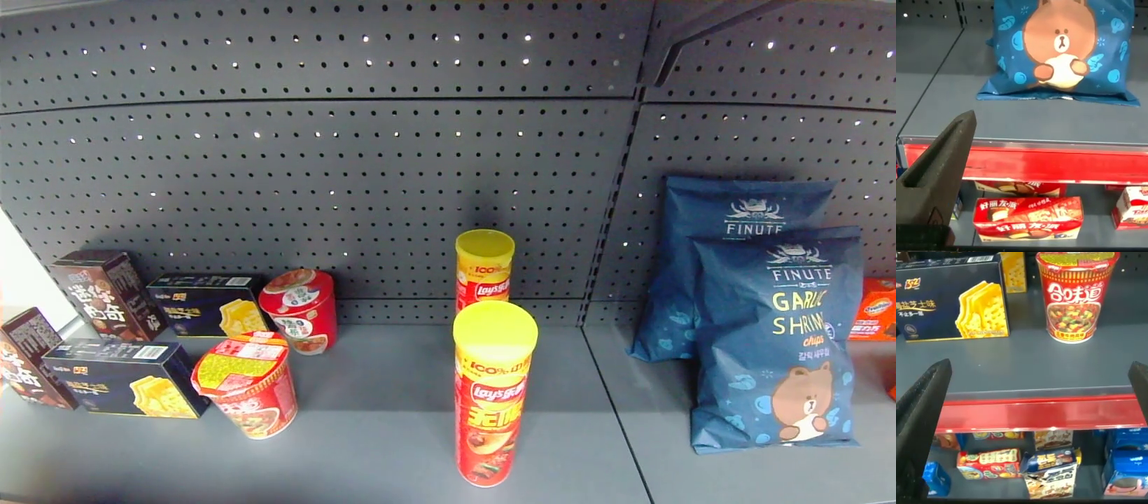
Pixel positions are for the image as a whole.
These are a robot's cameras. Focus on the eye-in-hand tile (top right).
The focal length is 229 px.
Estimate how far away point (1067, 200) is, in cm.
52.2
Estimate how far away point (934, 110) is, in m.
0.281
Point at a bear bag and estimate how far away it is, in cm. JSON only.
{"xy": [1060, 48], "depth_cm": 26.5}
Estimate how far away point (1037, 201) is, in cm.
52.0
